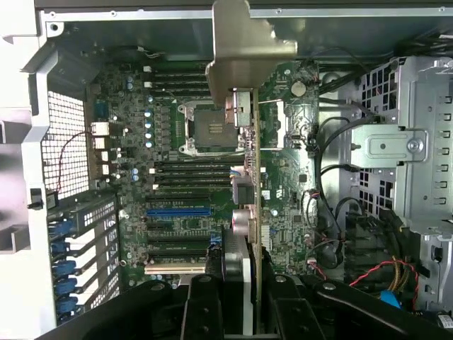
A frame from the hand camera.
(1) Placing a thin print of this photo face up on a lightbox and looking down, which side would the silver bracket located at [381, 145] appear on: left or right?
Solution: Right.
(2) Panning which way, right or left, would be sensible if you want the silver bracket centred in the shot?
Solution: Right.
